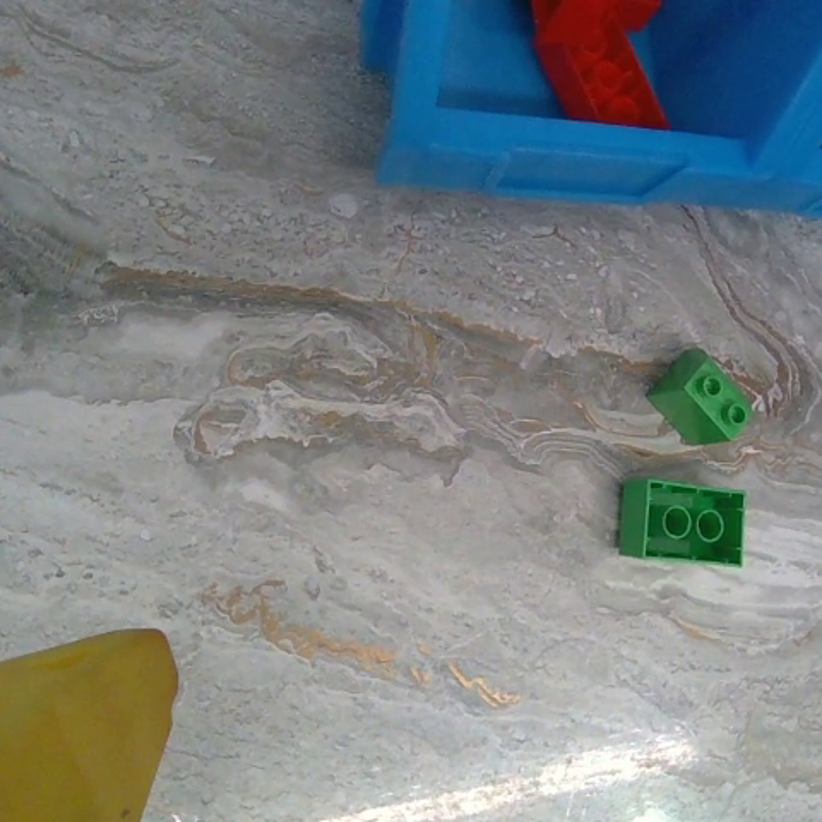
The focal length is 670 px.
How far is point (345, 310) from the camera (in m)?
0.259
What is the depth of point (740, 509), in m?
0.279
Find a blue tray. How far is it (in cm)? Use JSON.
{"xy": [754, 77], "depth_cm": 25.3}
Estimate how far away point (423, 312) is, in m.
0.269
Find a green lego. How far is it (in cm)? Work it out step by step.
Location: (670, 521)
Edges: (620, 516), (742, 526)
Span in the image = √((742 - 620)² + (526 - 516)²) = 122 px
Actual span ≈ 5.2 cm
Depth = focal length × actual span / span in the image = 670 × 5.2 / 122 = 28.6 cm
